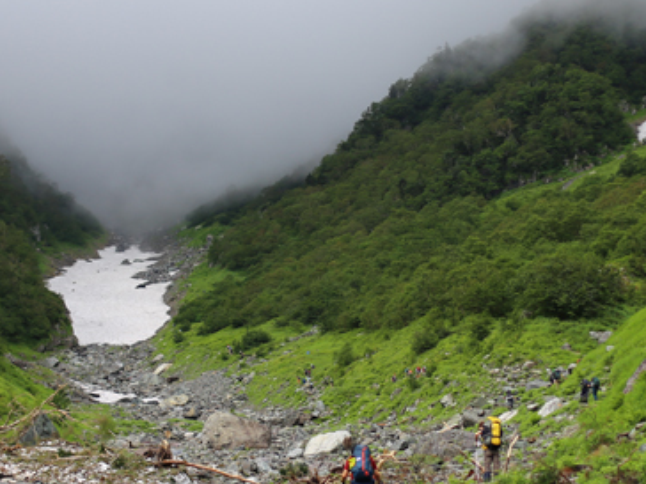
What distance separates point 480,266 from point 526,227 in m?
21.5

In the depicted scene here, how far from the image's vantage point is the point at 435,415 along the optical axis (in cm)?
3128

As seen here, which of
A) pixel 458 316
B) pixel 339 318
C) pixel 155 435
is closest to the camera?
pixel 155 435

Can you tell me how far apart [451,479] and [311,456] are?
49.1 feet

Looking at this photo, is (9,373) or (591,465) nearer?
(591,465)

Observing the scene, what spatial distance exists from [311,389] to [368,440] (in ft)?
69.1

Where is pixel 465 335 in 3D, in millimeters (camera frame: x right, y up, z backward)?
(8781, -5791, -42245)

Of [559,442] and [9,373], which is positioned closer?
[559,442]

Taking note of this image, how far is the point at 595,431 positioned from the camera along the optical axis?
17986 mm

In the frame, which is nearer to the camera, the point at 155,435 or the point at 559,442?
the point at 559,442

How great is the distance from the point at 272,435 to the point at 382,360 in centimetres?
1368

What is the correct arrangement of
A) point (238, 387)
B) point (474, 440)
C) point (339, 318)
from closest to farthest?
point (474, 440) < point (238, 387) < point (339, 318)

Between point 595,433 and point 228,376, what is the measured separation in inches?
2117

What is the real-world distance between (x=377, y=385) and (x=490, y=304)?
10138mm

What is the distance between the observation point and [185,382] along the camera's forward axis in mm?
72629

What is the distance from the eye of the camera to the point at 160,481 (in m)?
23.0

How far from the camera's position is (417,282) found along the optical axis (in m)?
65.8

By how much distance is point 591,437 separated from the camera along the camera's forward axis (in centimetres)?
1757

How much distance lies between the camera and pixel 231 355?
79695 millimetres

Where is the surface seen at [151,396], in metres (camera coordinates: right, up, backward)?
(-15.93, -14.49, -65.10)

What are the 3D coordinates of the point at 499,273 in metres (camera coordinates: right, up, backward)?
(12.86, -2.36, -50.11)

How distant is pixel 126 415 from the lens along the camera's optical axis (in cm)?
4924

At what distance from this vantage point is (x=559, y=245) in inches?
2441
